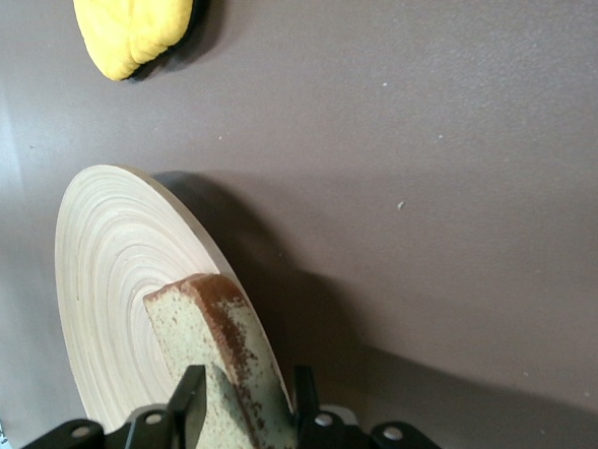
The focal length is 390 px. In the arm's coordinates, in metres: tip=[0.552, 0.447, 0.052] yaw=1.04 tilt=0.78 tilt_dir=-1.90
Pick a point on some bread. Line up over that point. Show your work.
Bread: pixel (238, 386)
Spot straight below the gripper: (249, 388)
Gap right in the image ≈ 0.003 m
Gap up in the image ≈ 0.006 m
Image right, in the arm's axes = (cos(yaw), sin(yaw)) = (cos(1.04), sin(1.04)) = (0.506, 0.862)
Image up, in the arm's axes = (-sin(yaw), cos(yaw)) = (-0.862, 0.506)
Move = gap right * image right + gap up * image up = 0.003 * (0.506, 0.862) + 0.006 * (-0.862, 0.506) = (-0.004, 0.006) m
Target = tip + move = (0.552, 0.447) + (-0.004, 0.006) = (0.548, 0.453) m
Distance to move = sqrt((-0.004)^2 + 0.006^2) = 0.007 m
Lined up before moving (within 0.02 m)? 0.007 < 0.02, so yes
